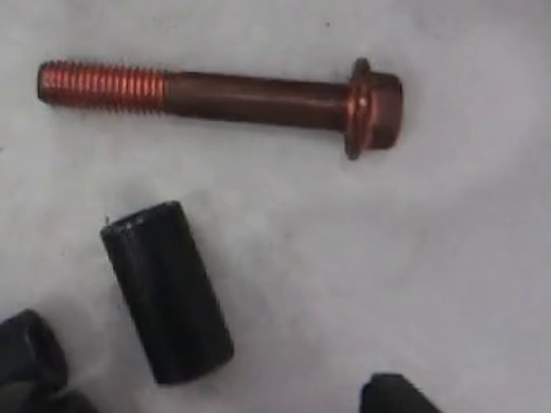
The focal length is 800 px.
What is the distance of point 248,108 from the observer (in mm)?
159

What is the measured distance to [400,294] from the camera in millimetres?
176

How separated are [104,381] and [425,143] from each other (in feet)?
0.279

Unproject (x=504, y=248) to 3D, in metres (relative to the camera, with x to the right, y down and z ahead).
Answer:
(0.049, 0.009, 0.177)

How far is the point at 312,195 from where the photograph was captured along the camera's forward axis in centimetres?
17.0

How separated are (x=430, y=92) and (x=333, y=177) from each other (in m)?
0.027

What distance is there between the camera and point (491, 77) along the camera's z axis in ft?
0.564

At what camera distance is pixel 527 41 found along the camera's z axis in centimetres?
17.2

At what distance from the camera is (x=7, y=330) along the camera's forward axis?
0.512 feet

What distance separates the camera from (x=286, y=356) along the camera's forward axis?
0.174m

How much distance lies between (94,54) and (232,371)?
7.3cm

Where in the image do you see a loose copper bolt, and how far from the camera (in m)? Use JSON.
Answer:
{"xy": [222, 97], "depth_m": 0.158}

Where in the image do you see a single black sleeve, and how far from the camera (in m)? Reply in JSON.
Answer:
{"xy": [168, 292], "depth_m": 0.156}

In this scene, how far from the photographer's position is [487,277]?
178mm

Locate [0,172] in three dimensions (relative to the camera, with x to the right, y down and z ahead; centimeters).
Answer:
(-5.7, -0.7, 16.2)

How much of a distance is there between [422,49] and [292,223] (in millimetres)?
45
